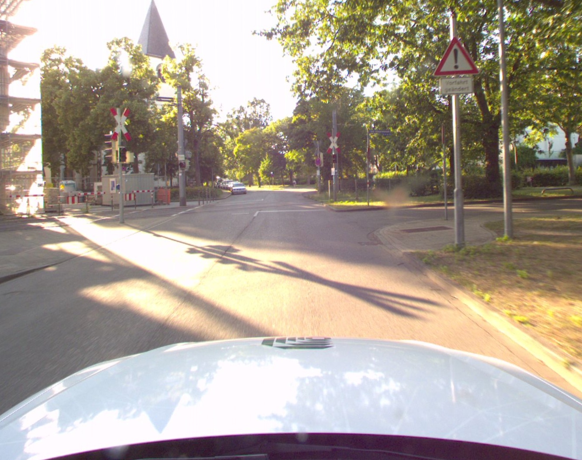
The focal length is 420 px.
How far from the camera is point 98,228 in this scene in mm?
15322

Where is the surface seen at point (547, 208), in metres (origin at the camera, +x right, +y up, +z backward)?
(9.32, 0.80, -15.40)

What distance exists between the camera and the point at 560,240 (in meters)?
8.59

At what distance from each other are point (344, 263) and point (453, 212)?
9677 millimetres

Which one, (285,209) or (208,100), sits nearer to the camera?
(285,209)

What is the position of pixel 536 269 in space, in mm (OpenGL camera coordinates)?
(3557, -534, -6257)

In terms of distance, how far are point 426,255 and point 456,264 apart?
816 millimetres

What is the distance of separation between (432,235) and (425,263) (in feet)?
11.6

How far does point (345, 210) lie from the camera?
18624 millimetres

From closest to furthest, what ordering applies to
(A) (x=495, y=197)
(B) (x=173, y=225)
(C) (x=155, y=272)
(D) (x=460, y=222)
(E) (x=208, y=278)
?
(E) (x=208, y=278), (C) (x=155, y=272), (D) (x=460, y=222), (B) (x=173, y=225), (A) (x=495, y=197)

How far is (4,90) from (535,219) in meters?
27.1

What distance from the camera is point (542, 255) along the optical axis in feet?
23.4

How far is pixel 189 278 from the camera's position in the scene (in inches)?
279

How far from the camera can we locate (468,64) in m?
7.55

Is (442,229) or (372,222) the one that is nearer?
(442,229)

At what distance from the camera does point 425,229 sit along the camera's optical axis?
11365 millimetres

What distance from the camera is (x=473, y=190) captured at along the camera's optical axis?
782 inches

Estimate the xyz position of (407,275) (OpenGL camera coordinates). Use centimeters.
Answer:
(181, -66, -674)

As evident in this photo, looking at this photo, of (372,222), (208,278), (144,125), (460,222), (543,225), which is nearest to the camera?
(208,278)

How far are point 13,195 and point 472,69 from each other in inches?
935

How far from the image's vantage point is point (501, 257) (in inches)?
285

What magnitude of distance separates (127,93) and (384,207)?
3347 cm

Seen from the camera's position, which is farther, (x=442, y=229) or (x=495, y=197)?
(x=495, y=197)
